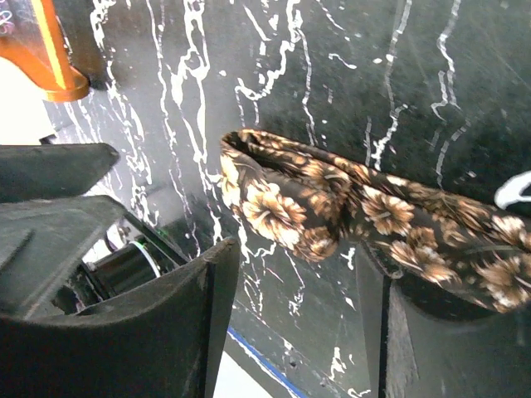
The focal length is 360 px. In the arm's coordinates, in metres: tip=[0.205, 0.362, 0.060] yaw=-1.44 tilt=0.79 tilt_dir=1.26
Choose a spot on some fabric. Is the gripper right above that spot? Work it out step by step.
Fabric: pixel (309, 198)
Going straight down, the gripper lands at: (308, 236)
Offset right in the image ~ -0.002 m
Offset up in the image ~ 0.016 m
Image right, in the arm's axes = (cos(yaw), sin(yaw)) = (cos(-1.44), sin(-1.44)) = (0.130, -0.991)
Image up, in the arm's axes = (-sin(yaw), cos(yaw)) = (0.991, 0.130)
Move = offset right * image right + offset up * image up = -0.002 * (0.130, -0.991) + 0.016 * (0.991, 0.130) = (0.016, 0.004) m
Goal = tip + move = (0.205, 0.362) + (0.016, 0.004) = (0.221, 0.366) m
Length of the move = sqrt(0.016**2 + 0.004**2) = 0.016 m
Lined up (within 0.02 m)? 0.016 < 0.02, so yes
